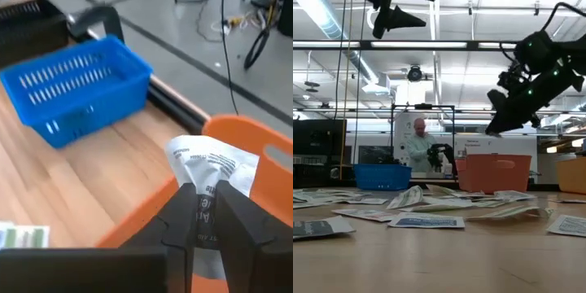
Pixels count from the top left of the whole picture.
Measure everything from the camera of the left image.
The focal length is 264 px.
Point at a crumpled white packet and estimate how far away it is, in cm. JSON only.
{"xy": [213, 167], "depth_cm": 10.9}
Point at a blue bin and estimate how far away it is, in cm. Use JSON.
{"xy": [75, 85], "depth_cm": 37.0}
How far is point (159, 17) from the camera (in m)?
2.462
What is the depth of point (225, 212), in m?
0.087
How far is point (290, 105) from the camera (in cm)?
162.6
